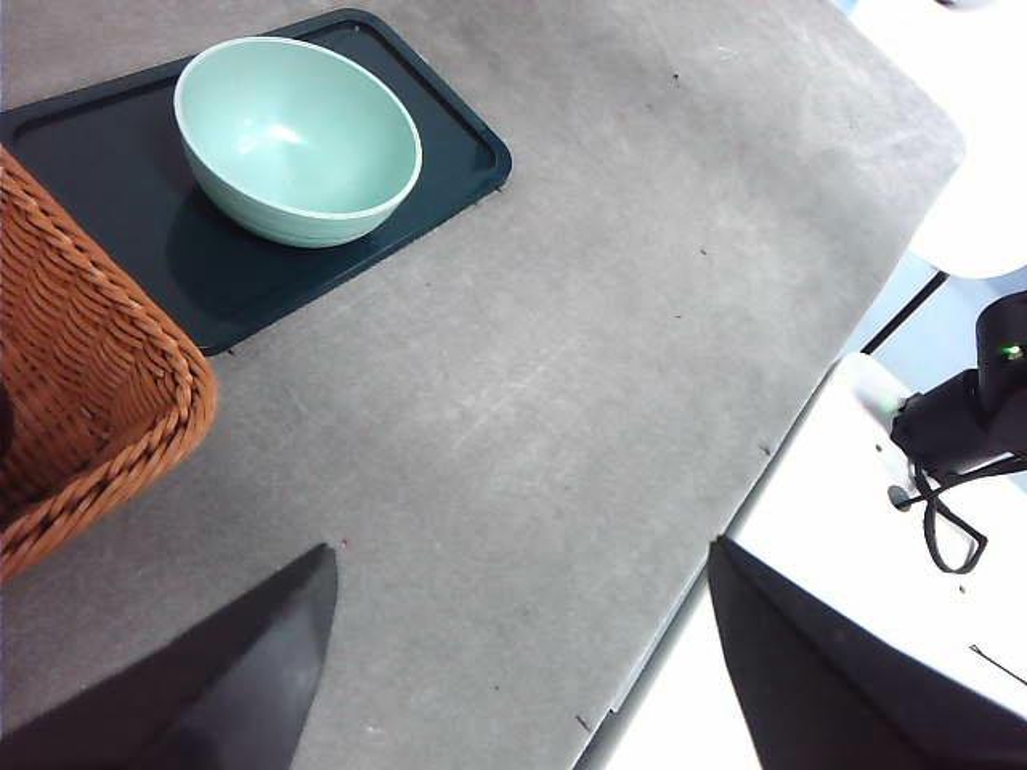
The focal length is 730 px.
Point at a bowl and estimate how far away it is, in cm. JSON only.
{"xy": [300, 145], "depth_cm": 43.1}
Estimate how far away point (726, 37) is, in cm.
71.4
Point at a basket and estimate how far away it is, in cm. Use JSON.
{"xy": [113, 392], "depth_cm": 30.3}
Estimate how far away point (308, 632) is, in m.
0.107
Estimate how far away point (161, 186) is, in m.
0.389
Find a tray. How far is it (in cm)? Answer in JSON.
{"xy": [101, 145], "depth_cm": 38.5}
